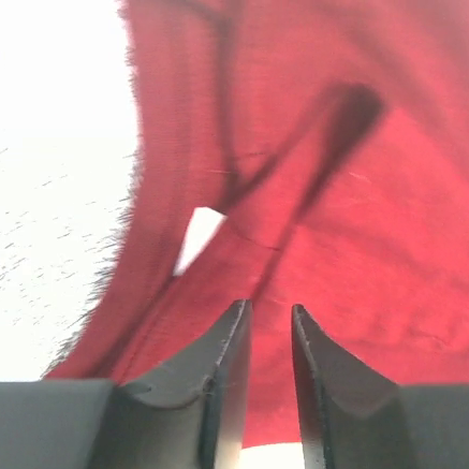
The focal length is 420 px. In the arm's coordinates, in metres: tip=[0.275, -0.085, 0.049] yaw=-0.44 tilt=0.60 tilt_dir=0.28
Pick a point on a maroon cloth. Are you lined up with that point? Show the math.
Maroon cloth: pixel (414, 179)
Going straight down, the gripper lands at: (234, 274)
Offset right in the picture ≈ 0.083 m
Offset up in the picture ≈ 0.031 m
Picture right, in the arm's axes = (cos(yaw), sin(yaw)) = (cos(-0.44), sin(-0.44)) = (0.905, -0.426)
Picture up, in the arm's axes = (-sin(yaw), cos(yaw)) = (0.426, 0.905)
Move = offset right × picture right + offset up × picture up = 0.083 × (0.905, -0.426) + 0.031 × (0.426, 0.905) = (0.088, -0.007) m
New position = tip + move = (0.275, -0.085) + (0.088, -0.007) = (0.363, -0.092) m
Distance to move = √(0.088² + (-0.007)²) = 0.088 m
Lined up (within 0.02 m)? 0.088 ≥ 0.02, so no
